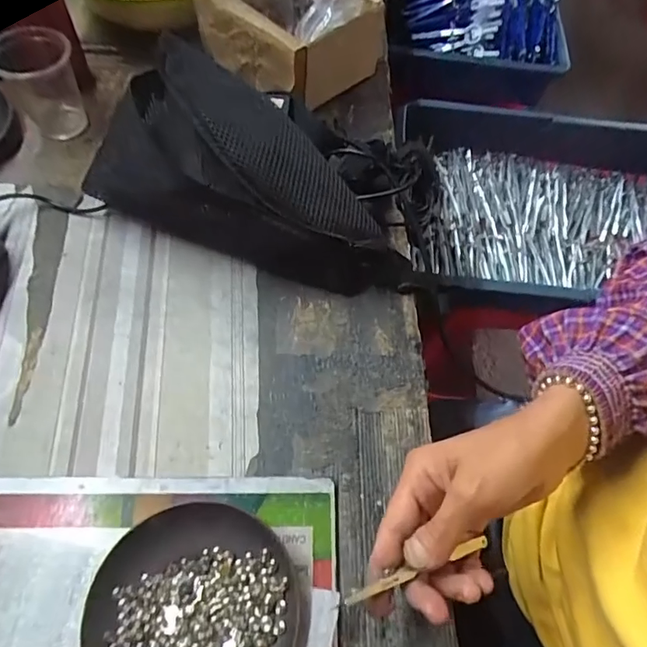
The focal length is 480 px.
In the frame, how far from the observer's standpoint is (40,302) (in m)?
0.38

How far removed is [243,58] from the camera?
1.515 feet

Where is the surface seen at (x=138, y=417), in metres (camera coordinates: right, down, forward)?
(-0.133, 0.068, 0.347)

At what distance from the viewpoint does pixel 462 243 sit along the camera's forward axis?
23.41 inches

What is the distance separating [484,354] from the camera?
3.392 feet

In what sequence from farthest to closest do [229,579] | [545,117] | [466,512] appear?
[545,117] → [229,579] → [466,512]

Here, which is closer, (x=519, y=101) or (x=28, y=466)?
(x=28, y=466)

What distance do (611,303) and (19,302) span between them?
0.46 m

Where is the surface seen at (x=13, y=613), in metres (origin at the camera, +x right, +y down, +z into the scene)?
(-0.181, 0.170, 0.283)

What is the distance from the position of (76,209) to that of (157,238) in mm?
74

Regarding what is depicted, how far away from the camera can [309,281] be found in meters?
0.41

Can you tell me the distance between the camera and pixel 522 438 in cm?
26.6

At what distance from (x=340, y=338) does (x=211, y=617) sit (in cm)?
20.4

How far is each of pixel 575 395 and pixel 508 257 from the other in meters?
0.36

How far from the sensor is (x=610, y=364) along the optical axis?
0.973 feet

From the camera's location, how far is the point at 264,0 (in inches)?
19.19

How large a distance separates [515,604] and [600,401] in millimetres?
211

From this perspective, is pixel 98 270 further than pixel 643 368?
Yes

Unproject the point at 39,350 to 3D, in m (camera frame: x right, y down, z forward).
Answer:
(-0.210, 0.020, 0.359)

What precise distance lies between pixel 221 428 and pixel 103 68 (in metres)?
0.39

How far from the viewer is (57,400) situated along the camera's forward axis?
345 mm

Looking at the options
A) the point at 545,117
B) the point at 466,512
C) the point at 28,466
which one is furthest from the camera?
the point at 545,117

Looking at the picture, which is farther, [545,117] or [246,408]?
[545,117]
